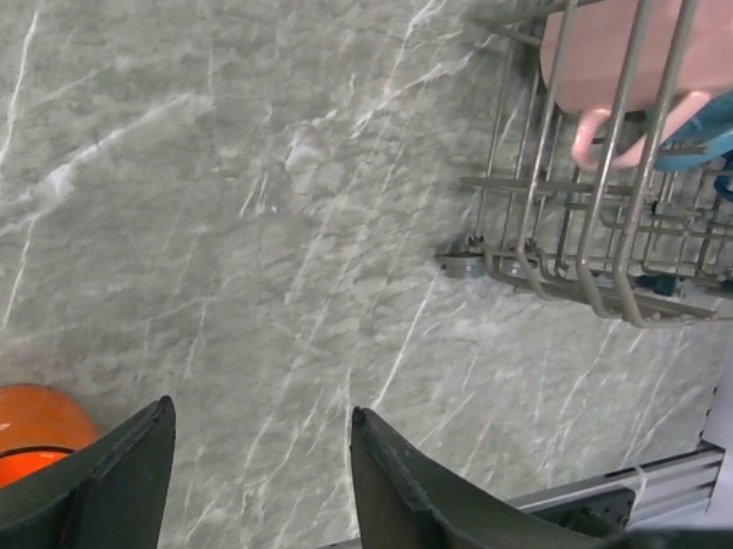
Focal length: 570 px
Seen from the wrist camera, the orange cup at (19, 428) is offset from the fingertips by 11 cm to the left.
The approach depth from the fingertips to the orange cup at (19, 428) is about 5 cm.
